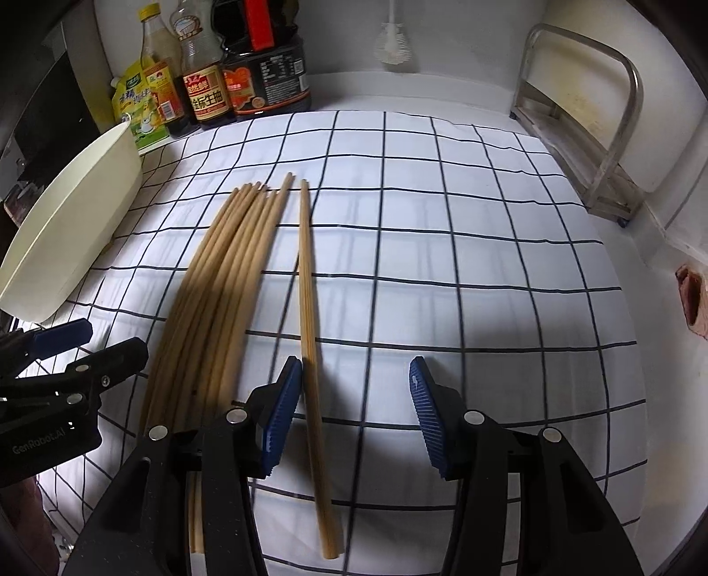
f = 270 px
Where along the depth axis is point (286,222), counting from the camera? Approximately 17.6 centimetres
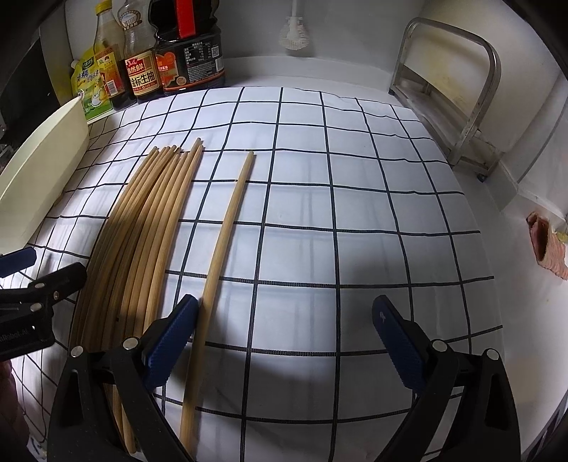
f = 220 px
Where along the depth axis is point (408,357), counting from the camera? Approximately 6.6 centimetres
